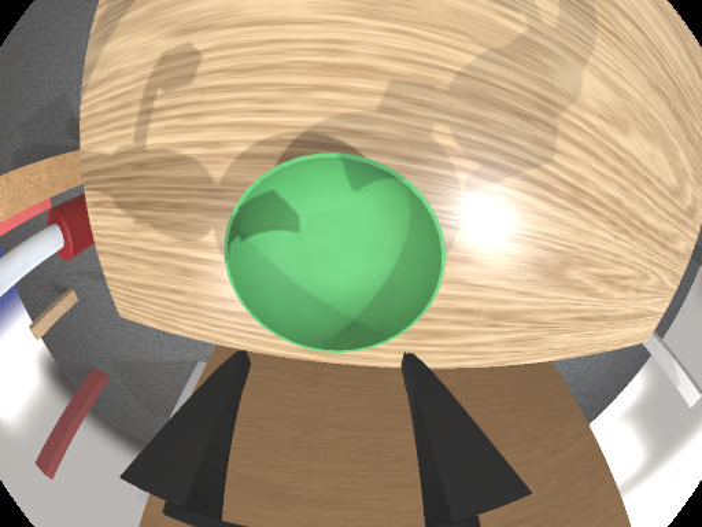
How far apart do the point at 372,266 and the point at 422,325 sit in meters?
0.099

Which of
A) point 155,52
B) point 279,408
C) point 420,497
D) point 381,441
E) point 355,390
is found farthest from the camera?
point 355,390

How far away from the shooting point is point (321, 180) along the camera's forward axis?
0.190 meters

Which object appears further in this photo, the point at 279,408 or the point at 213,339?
the point at 279,408

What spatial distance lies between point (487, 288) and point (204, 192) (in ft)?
1.000

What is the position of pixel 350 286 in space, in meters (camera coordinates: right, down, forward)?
(-0.001, 0.022, 0.246)

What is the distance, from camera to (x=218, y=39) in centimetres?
14.0

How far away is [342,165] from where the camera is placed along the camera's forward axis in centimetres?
17.1

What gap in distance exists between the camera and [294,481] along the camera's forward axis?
39.8cm

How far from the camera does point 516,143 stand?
0.181 meters

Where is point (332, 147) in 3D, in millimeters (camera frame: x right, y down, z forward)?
(-15, -93, 192)

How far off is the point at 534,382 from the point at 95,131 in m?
1.222

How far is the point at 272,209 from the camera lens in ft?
0.653

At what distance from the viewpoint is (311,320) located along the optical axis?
242mm

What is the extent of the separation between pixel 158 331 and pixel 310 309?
155.4 centimetres

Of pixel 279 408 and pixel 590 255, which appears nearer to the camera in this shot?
pixel 590 255

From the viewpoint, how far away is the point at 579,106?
152 mm
